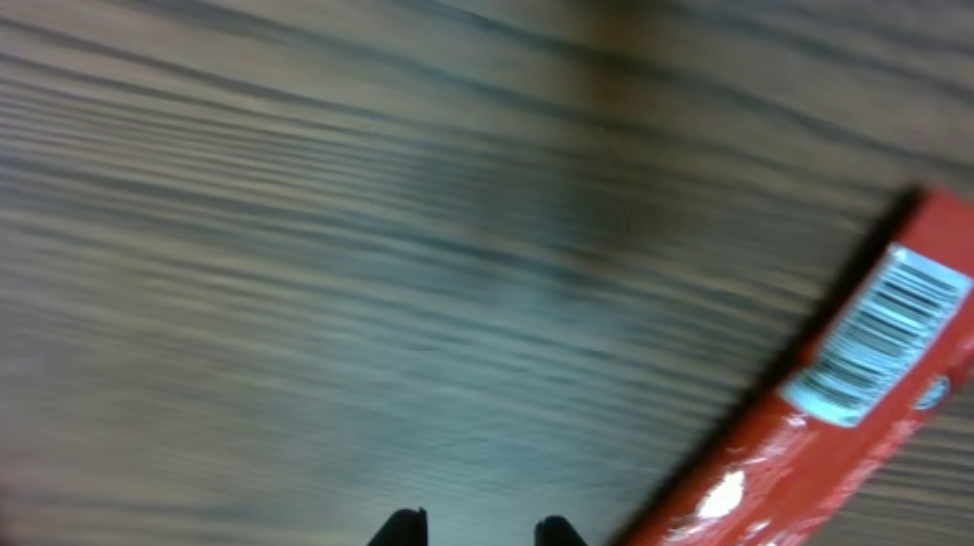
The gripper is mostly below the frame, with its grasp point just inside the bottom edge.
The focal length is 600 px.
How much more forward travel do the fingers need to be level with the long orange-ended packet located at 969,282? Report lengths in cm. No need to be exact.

I'd say 2 cm.

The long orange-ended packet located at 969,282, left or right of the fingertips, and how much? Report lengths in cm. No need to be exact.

8 cm to the right, roughly.

